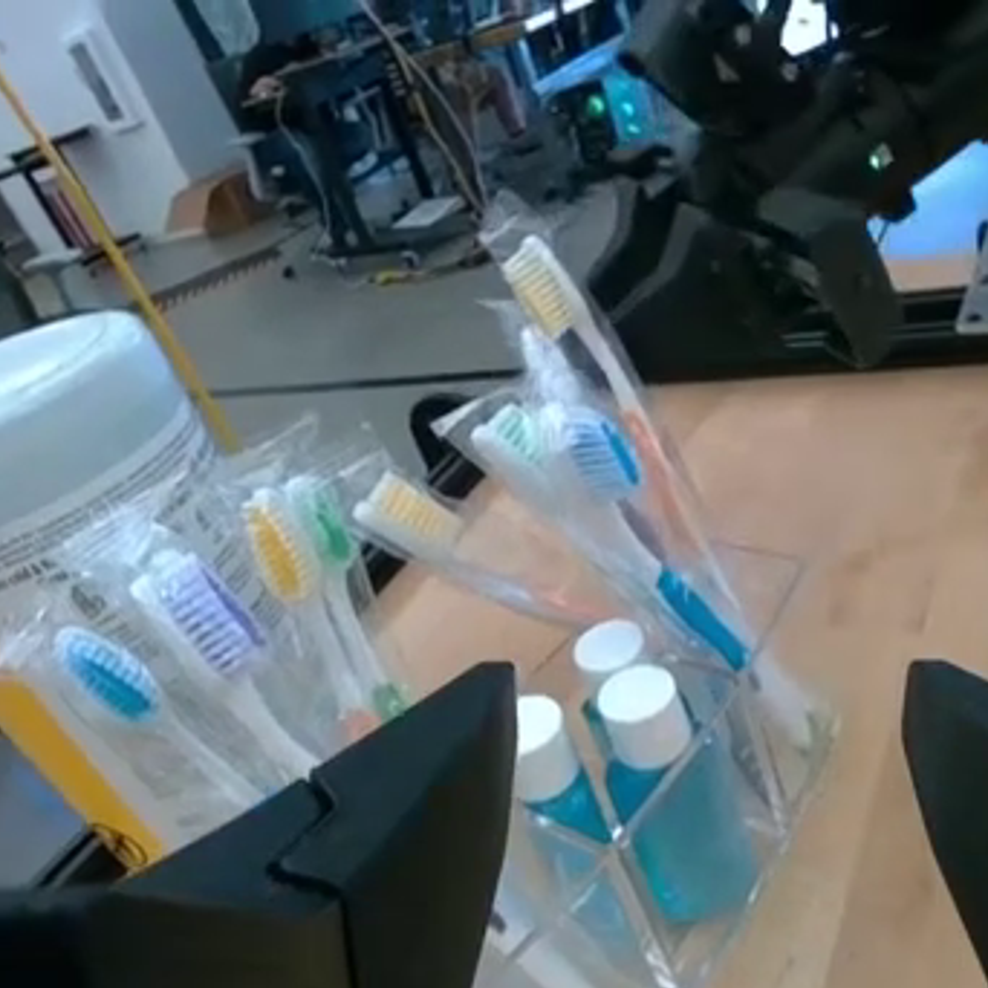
Question: Work out how far the gripper fingertips are from the toothbrush at column 212, row 631. Measure in centimetres. Round it. Answer in JSON.
Answer: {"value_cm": 14}

